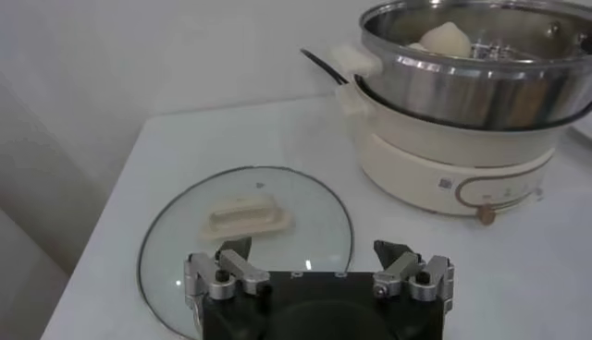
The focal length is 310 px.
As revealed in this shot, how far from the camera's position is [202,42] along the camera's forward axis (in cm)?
58.6

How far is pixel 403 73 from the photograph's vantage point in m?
0.33

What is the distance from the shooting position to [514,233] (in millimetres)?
395

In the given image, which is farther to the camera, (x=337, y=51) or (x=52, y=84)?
(x=52, y=84)

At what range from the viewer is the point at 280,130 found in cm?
59.9

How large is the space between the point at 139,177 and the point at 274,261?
11.37 inches

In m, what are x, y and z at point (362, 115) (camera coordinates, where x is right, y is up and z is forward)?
(0.086, 0.079, 0.400)

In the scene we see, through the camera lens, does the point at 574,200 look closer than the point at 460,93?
No

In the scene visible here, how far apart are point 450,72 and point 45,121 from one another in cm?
73.7

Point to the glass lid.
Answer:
(278, 200)

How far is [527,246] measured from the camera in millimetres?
379

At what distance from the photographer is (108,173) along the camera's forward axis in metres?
0.71

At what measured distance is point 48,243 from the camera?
79.7 centimetres

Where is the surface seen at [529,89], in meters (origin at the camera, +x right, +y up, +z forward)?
(0.227, 0.083, 0.293)

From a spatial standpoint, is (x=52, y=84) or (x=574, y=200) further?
(x=52, y=84)

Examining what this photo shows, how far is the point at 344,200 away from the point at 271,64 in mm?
350

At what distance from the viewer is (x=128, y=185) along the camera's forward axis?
1.618 ft

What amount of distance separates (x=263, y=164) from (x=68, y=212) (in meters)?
0.58
